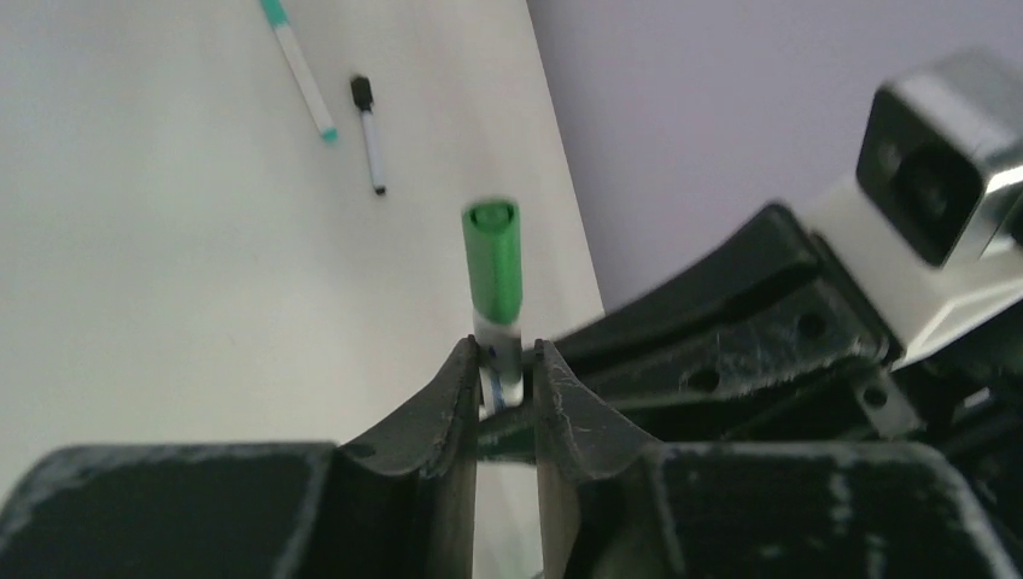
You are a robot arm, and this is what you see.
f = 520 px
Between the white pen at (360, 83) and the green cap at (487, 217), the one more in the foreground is the green cap.
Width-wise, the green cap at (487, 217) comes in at 0.01 m.
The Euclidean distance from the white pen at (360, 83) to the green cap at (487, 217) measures 0.38 m.
